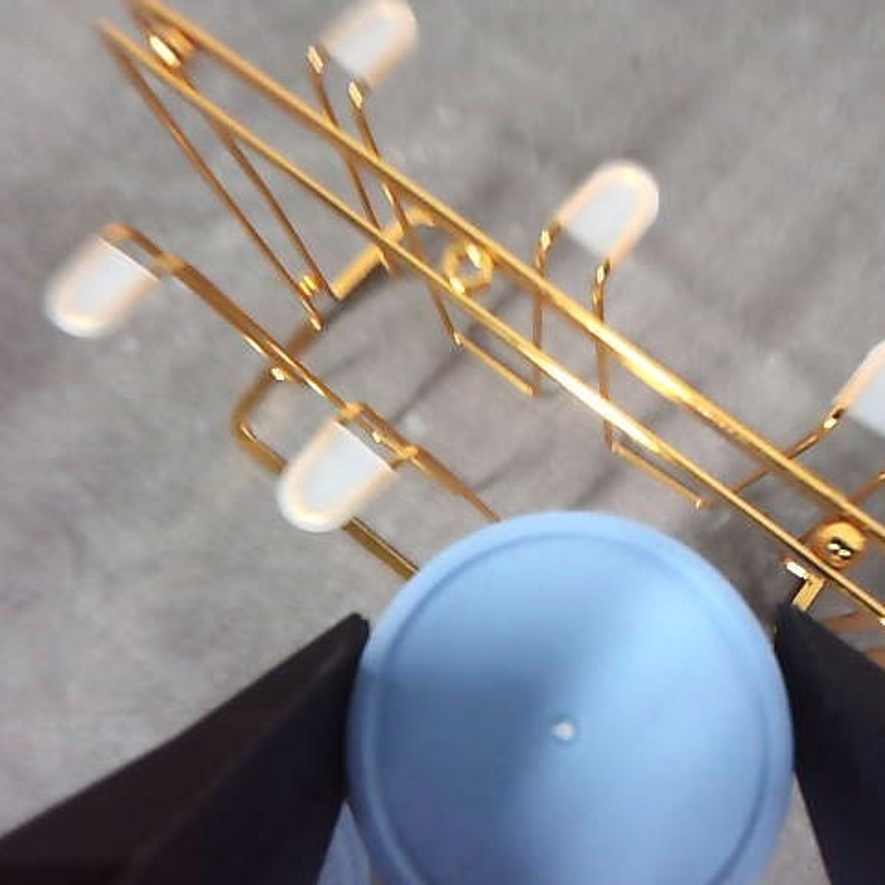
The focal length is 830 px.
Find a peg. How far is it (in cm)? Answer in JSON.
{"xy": [342, 472], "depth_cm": 18.8}
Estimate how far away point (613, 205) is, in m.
0.204
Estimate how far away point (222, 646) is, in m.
0.322
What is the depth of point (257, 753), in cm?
8.6
